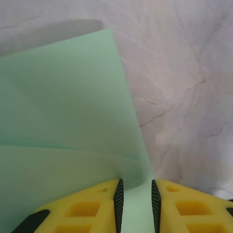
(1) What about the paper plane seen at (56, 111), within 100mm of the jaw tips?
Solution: yep
